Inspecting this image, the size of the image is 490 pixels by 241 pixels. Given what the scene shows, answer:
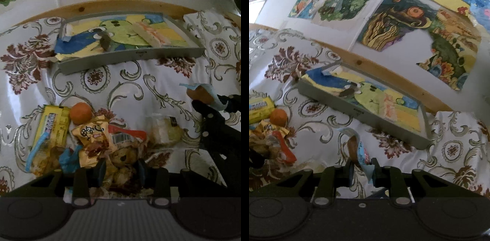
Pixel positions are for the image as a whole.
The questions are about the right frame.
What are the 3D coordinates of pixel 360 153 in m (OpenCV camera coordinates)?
(-0.008, 0.028, 0.116)

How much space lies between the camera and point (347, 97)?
353mm

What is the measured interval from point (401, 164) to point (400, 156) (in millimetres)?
17

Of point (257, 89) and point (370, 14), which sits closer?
point (257, 89)

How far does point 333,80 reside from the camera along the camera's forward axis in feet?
1.348

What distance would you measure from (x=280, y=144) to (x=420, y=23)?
26.33 inches

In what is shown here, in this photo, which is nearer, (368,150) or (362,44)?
(368,150)

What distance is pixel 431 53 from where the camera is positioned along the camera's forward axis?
50.7 cm

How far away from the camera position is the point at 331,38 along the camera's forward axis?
57.1 centimetres

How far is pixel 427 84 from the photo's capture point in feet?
1.788

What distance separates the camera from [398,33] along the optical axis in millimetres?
514

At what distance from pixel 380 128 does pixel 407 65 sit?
376 millimetres

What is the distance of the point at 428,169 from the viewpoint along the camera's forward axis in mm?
276

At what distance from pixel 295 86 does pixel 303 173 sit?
0.311m

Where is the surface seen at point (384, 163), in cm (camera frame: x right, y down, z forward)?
(2.8, 7.9, 25.1)

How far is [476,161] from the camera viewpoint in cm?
21.7
